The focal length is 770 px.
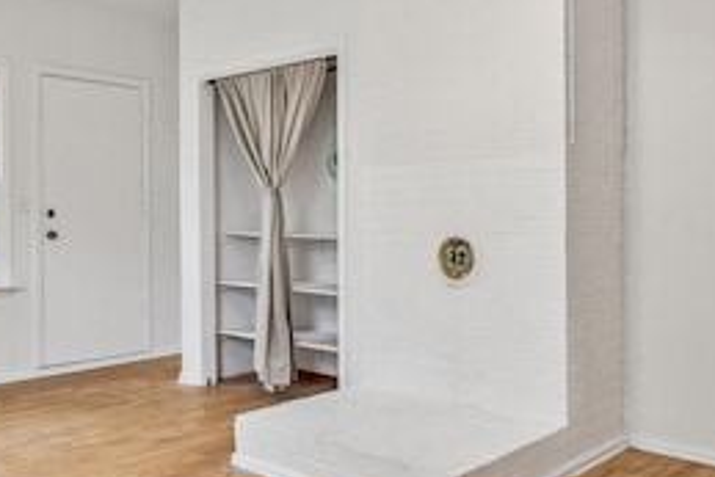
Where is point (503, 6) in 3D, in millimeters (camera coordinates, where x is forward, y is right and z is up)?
(3515, 652, 1051)

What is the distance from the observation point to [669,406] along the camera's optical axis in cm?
368

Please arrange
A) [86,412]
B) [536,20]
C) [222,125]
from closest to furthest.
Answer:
[536,20]
[86,412]
[222,125]

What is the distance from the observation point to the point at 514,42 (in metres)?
3.49

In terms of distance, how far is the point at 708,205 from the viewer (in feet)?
11.7

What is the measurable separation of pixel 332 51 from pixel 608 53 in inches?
57.3

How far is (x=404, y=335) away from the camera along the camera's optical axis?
3.91 m

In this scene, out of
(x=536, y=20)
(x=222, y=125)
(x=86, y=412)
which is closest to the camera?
(x=536, y=20)

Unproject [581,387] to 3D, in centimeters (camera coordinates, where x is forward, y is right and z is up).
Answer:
(347, 97, -65)

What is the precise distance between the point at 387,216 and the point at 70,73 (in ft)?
8.97

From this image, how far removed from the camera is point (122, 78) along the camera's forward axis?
5.57 meters

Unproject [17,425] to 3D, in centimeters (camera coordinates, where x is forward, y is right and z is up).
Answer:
(401, -181, -99)

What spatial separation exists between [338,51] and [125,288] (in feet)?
8.37

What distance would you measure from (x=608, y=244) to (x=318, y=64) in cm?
199

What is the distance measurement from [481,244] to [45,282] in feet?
10.3

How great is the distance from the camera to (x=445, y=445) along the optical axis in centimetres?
312

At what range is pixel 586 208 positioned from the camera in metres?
3.51

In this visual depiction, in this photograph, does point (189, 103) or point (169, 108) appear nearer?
point (189, 103)

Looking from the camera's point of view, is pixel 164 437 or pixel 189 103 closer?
pixel 164 437

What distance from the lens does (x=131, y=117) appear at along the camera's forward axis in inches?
222

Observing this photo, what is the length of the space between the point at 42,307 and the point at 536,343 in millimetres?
3393

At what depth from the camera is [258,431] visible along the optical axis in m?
3.37
